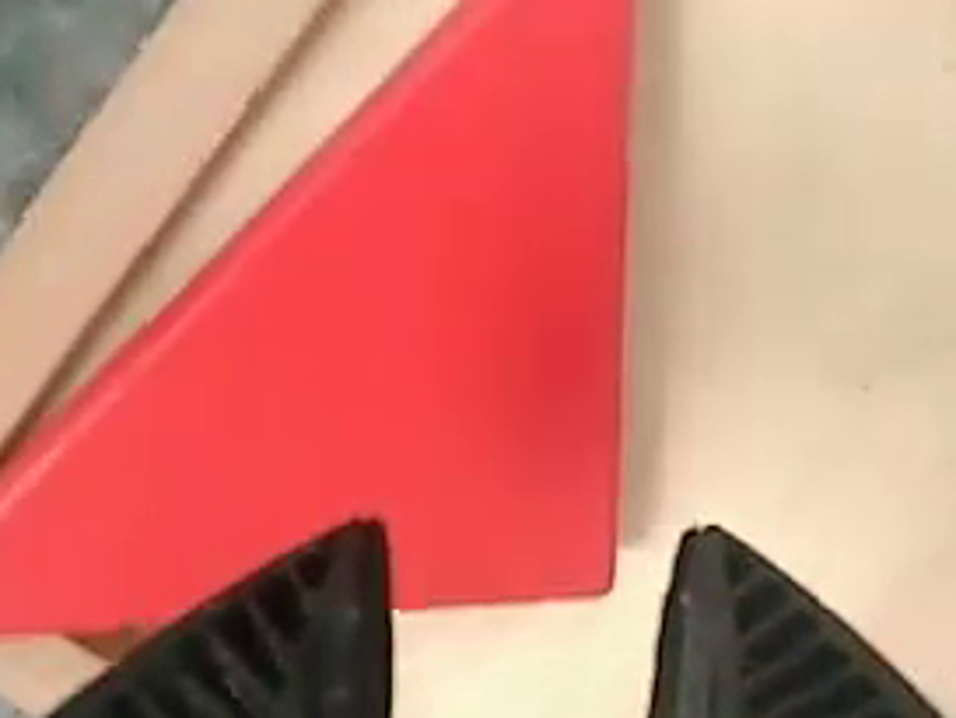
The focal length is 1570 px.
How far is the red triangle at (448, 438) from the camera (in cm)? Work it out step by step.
Physical size ≈ 5.2 cm
Edges: (239, 232), (603, 591)
Apparent size = sqrt((603 - 239)^2 + (591 - 232)^2) = 511 px
Distance = focal length * physical size / apparent size = 1570 * 5.2 / 511 = 16.0 cm
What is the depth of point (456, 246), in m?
0.147
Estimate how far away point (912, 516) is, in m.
0.165
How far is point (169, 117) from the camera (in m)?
0.142
